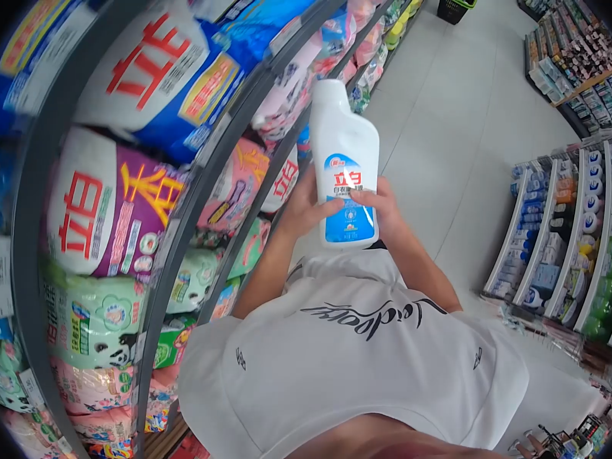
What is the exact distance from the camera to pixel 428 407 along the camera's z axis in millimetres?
138

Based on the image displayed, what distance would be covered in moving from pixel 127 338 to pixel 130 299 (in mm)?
100

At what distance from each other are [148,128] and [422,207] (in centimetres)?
161.6

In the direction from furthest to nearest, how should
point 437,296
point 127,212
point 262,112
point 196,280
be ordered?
1. point 196,280
2. point 262,112
3. point 437,296
4. point 127,212

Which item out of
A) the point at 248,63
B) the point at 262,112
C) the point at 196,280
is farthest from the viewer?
the point at 196,280

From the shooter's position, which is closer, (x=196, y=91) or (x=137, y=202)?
(x=196, y=91)

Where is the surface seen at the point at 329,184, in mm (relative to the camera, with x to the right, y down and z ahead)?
(32, -61, 313)

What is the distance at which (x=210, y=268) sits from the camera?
66.9 cm

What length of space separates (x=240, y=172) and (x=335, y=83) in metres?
0.35

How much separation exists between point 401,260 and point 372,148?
20.3cm

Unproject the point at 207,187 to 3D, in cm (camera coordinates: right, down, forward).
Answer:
(-18.8, -8.1, 41.7)

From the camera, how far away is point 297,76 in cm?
49.3

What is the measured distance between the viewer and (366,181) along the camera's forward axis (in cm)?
31.3

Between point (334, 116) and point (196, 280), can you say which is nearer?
point (334, 116)

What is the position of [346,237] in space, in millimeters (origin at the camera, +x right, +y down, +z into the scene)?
(59, 12, 346)

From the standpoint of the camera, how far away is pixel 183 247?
42.8cm

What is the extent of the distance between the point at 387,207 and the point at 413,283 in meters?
0.18

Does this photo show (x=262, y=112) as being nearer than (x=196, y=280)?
Yes

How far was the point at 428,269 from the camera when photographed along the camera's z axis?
1.217ft

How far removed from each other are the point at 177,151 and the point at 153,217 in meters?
0.12

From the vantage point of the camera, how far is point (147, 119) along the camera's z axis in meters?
0.25

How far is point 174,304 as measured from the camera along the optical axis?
634 millimetres

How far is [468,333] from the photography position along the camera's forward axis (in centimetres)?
21.1
